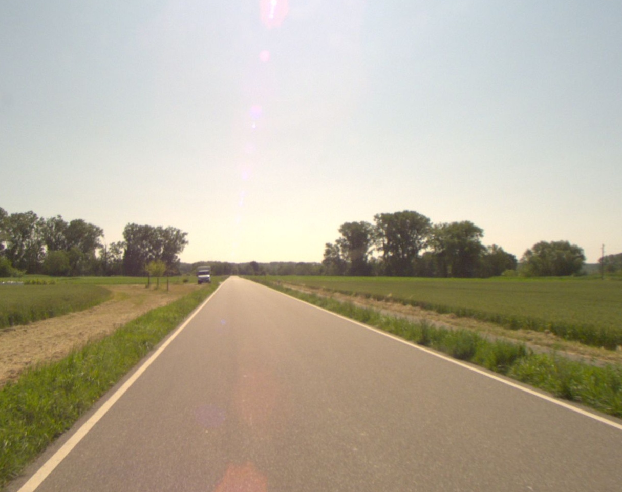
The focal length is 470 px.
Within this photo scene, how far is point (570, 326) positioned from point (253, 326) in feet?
30.4

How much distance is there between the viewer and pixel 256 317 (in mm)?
16863

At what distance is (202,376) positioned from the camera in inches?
287

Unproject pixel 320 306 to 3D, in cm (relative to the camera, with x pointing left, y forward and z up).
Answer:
(-21, 2317, -301)

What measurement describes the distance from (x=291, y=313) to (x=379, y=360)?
9.82m

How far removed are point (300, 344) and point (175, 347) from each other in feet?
9.47

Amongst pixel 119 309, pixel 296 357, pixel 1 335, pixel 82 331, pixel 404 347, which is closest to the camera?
pixel 296 357

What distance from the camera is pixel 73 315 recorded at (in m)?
21.0

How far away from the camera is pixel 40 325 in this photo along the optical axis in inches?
656

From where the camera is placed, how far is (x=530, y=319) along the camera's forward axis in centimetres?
1747

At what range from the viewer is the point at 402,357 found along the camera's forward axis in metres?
9.77

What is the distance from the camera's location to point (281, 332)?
42.1 ft

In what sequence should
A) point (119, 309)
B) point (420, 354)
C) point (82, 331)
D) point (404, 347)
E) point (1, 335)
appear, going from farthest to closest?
point (119, 309) → point (82, 331) → point (1, 335) → point (404, 347) → point (420, 354)

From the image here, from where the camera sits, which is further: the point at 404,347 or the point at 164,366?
the point at 404,347

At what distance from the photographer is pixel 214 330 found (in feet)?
43.3

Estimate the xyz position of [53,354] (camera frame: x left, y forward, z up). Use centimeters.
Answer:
(629, 1022, -261)

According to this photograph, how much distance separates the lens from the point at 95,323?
58.3 feet

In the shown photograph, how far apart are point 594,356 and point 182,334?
32.6ft

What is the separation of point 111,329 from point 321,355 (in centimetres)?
911

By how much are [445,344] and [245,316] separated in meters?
9.07

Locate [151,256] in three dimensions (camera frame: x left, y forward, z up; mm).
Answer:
(23739, 64812, -1492)

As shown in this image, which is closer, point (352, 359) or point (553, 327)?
point (352, 359)
